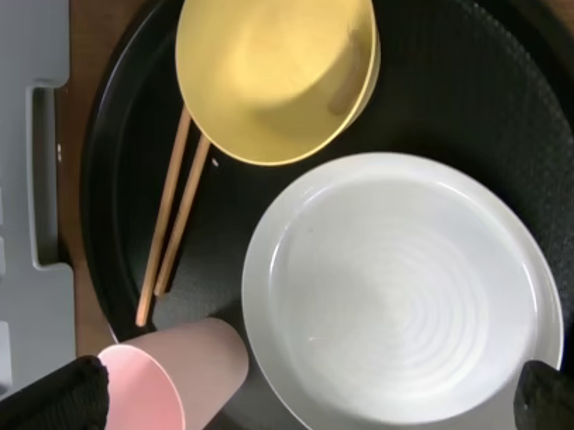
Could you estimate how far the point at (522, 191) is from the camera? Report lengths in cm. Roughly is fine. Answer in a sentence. The point at (522, 191) has a depth from the camera of 23cm.
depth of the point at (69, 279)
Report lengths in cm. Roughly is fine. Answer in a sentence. The photo places the point at (69, 279) at a depth of 41cm.
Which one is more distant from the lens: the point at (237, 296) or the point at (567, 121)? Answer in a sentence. Given the point at (237, 296) and the point at (567, 121), the farther one from the lens is the point at (237, 296).
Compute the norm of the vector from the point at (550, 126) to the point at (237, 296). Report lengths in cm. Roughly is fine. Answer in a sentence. The point at (550, 126) and the point at (237, 296) are 22cm apart.
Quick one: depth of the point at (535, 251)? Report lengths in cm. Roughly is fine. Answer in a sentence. The point at (535, 251) is at a depth of 22cm.
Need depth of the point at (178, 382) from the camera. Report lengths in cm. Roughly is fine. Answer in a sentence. The point at (178, 382) is at a depth of 26cm.
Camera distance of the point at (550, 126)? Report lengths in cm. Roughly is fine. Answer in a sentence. The camera sees the point at (550, 126) at a depth of 22cm.
